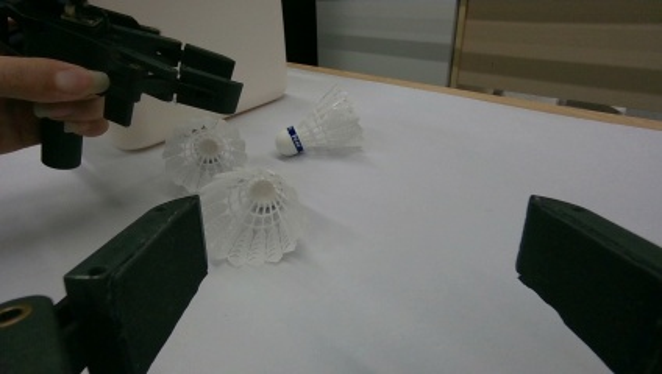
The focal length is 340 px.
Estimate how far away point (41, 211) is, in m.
0.272
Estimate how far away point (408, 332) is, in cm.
16.2
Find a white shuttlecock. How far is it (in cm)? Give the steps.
Location: (205, 145)
Opposite edges: (166, 171), (236, 130)
Size in pixels = √((236 - 166)² + (171 - 130)²) = 81 px
Physical size ≈ 6.6 cm
Depth = focal length · physical size / size in pixels = 340 · 6.6 / 81 = 27.7 cm
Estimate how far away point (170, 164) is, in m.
0.275
